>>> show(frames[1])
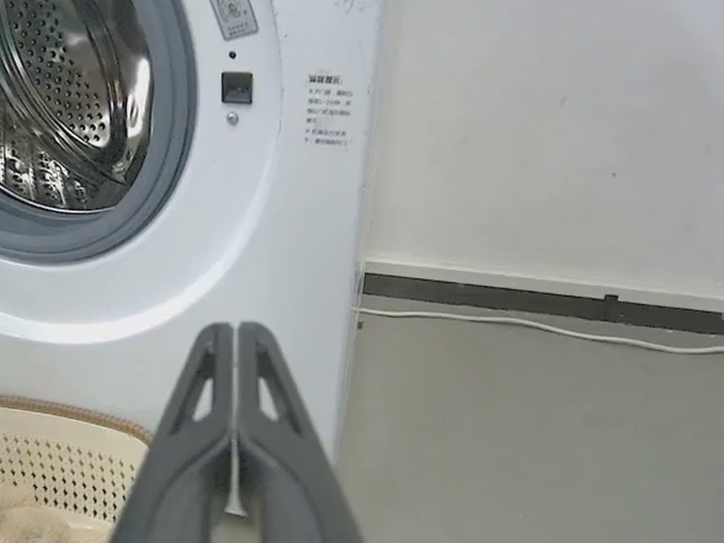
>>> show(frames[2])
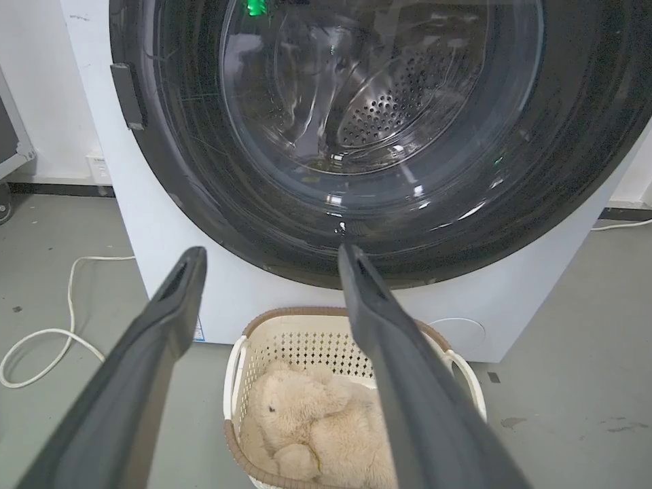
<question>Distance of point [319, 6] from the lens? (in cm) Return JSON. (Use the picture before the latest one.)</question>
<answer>{"value_cm": 38.6}</answer>
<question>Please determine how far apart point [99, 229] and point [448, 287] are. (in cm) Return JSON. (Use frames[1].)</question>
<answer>{"value_cm": 70.7}</answer>
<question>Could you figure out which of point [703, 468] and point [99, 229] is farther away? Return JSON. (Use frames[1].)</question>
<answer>{"value": "point [703, 468]"}</answer>
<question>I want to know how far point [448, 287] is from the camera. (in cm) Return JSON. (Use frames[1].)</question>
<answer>{"value_cm": 109.7}</answer>
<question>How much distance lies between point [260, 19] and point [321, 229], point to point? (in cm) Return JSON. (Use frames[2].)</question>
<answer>{"value_cm": 23.1}</answer>
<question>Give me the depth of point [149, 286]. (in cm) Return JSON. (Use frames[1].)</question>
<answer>{"value_cm": 51.5}</answer>
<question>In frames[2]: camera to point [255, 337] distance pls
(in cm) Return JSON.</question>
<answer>{"value_cm": 48.6}</answer>
